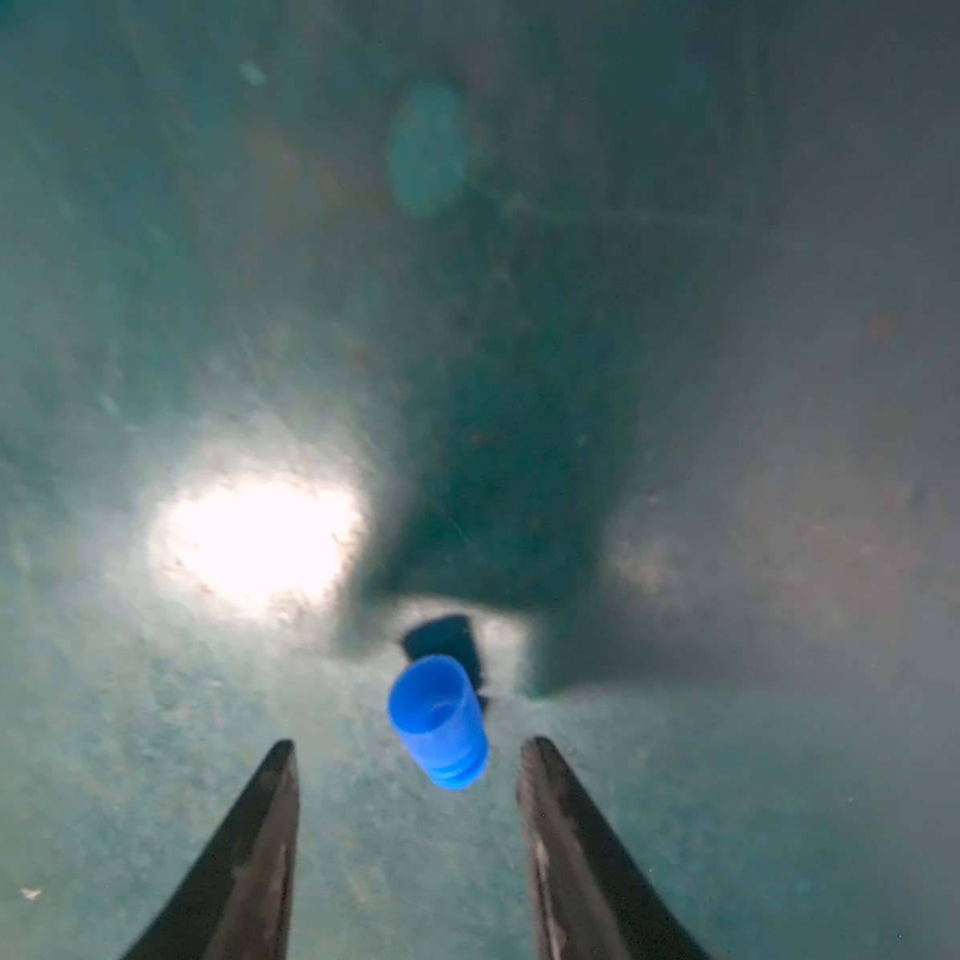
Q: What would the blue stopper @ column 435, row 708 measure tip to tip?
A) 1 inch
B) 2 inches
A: A) 1 inch
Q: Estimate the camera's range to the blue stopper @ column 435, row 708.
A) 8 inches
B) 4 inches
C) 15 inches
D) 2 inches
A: B) 4 inches
